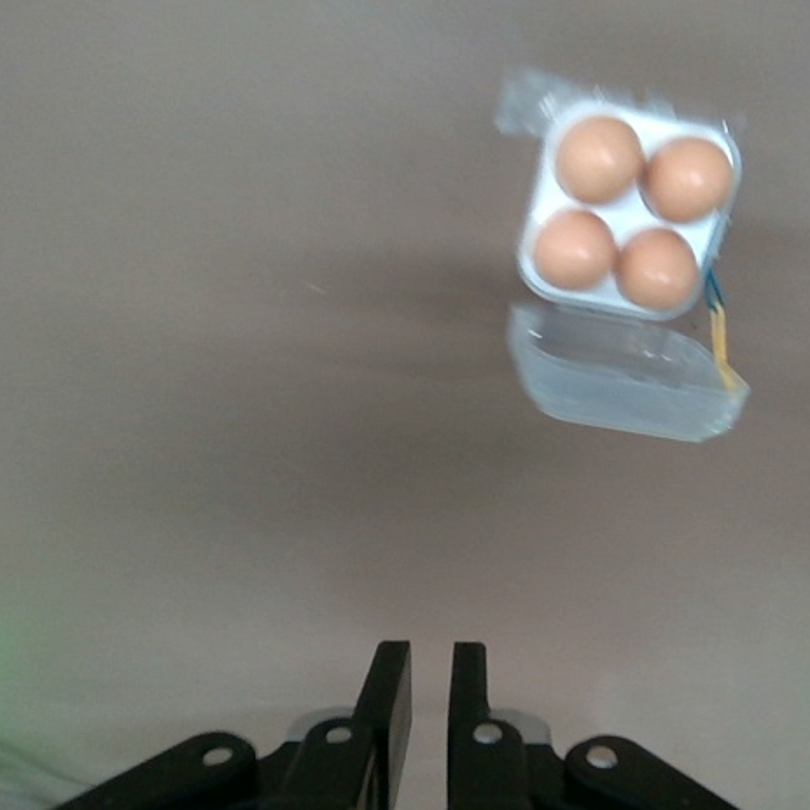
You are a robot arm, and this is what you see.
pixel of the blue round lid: Blue round lid not found
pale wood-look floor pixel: Not in frame
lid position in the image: <625, 377>
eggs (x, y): <600, 156>
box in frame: Yes
